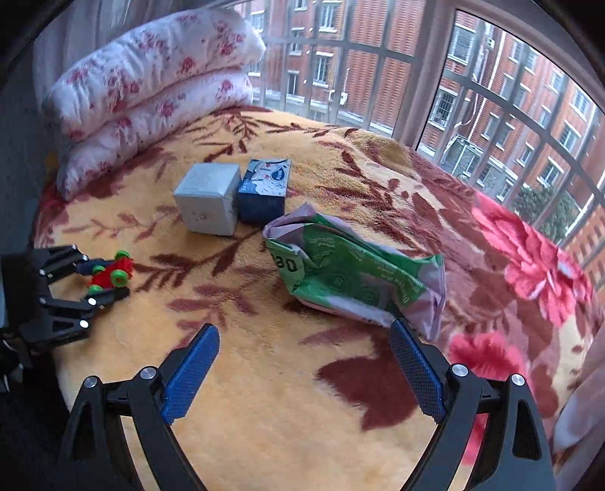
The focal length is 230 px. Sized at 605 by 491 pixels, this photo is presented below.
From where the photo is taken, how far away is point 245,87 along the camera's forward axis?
19.43 inches

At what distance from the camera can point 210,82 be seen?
40.3cm

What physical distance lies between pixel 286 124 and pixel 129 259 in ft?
1.442

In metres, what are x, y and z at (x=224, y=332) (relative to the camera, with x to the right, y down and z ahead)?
(-0.078, 0.068, 0.208)

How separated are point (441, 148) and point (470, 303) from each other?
41.6cm

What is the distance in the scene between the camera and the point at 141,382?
0.195ft

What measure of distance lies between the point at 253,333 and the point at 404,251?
0.204 m

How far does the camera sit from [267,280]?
0.240 m

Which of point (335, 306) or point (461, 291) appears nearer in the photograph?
point (335, 306)

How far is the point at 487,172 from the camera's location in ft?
1.308

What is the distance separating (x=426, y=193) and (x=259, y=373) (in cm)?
36.8

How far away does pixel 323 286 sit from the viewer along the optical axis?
0.717 feet

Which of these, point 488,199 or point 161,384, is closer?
point 161,384

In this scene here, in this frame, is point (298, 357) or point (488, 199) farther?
point (488, 199)

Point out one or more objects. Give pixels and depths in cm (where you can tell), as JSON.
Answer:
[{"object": "rolled white floral quilt", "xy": [151, 83]}, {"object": "pale curtain", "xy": [582, 416]}, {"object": "dark blue box", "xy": [267, 189], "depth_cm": 23.9}, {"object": "grey box", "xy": [208, 198], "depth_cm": 21.3}, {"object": "car", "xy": [108, 274], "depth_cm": 18.4}]

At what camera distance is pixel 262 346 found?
20.4cm

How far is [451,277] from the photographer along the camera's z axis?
10.15 inches

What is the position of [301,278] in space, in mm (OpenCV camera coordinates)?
(-3, 15, 211)
